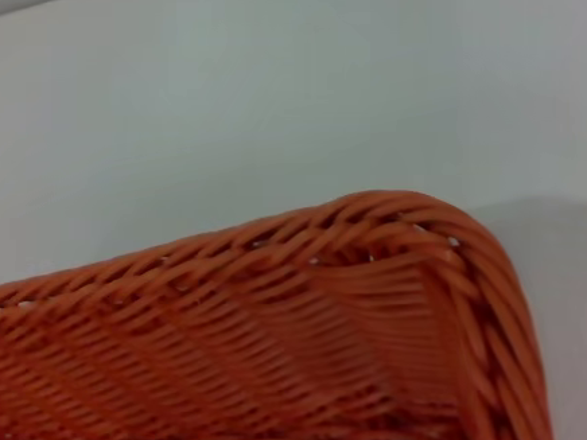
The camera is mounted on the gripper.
Seen from the camera, the spot at (506, 37) lies at a depth of 324 millimetres.
The spot at (486, 74) sits 321 millimetres from the camera.
In the real scene, the spot at (486, 74) and the spot at (308, 183) are separated by 83 millimetres, point to point.
The actual distance between the spot at (374, 148) and the spot at (436, 121) is close to 27 millimetres.
The camera sees the spot at (461, 74) at a depth of 326 millimetres.
